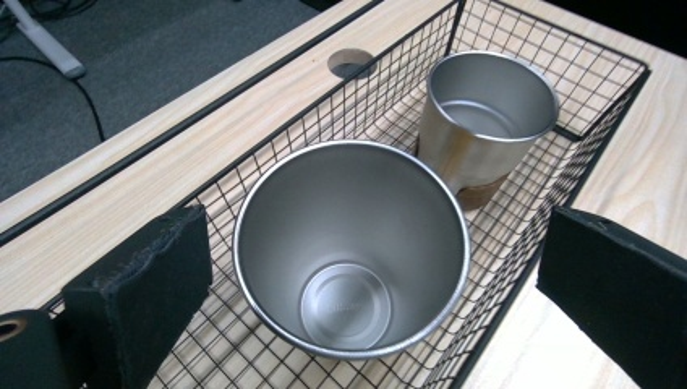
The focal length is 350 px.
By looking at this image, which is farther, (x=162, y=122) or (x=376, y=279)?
(x=162, y=122)

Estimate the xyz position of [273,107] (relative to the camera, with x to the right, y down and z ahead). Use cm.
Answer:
(-6.2, -7.8, 31.8)

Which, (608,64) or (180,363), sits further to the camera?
(608,64)

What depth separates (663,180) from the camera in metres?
0.284

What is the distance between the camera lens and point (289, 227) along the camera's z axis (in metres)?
0.178

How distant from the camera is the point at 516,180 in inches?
11.02

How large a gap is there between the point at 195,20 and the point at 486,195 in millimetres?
1677

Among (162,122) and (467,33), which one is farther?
(467,33)

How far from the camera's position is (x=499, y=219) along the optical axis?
0.855ft

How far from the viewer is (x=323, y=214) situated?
189mm

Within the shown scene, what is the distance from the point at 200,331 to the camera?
213mm

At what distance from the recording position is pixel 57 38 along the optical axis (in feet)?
4.765

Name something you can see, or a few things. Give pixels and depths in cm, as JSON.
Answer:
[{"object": "brown-based cup", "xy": [490, 114], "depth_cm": 25.3}]

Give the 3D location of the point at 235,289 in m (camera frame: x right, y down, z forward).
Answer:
(-0.069, 0.062, 0.228)

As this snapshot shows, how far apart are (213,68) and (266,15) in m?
0.403

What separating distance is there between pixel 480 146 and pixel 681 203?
20.8 cm

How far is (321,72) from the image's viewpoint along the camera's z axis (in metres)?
0.346

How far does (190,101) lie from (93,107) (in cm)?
121.7
